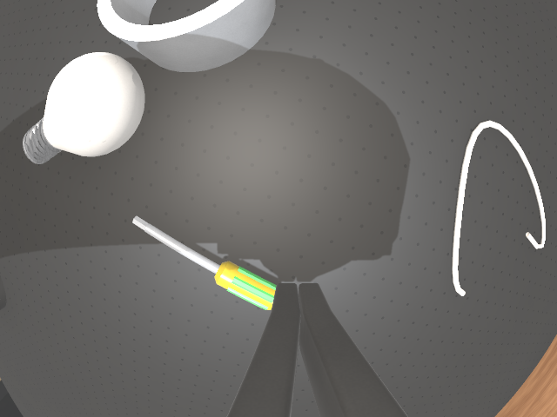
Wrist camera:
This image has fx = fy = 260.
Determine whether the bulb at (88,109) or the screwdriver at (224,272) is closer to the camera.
The bulb.
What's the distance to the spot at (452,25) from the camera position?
About 12.2 cm.
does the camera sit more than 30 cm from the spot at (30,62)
No.
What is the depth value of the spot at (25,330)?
About 17.9 cm.
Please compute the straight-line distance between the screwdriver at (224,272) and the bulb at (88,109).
About 11.0 cm.
